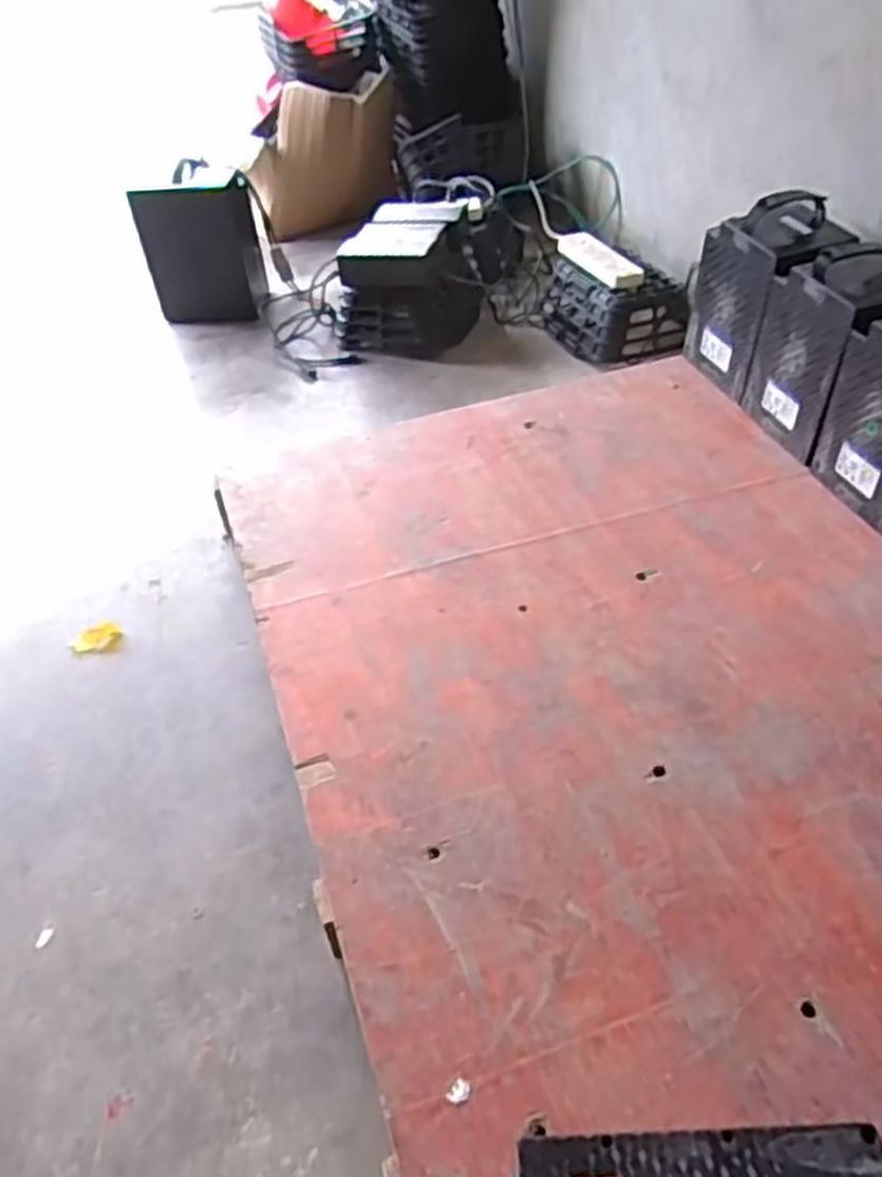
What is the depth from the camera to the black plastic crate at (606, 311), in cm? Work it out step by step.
Opposite edges: (540, 313), (689, 313)
Real size parallel to the image plane ~ 30.2 cm
Size in the image = 689 - 540 = 149 px
Focal length ~ 840 px
Depth = focal length * real size / size in the image = 840 * 30.2 / 149 = 170.3 cm
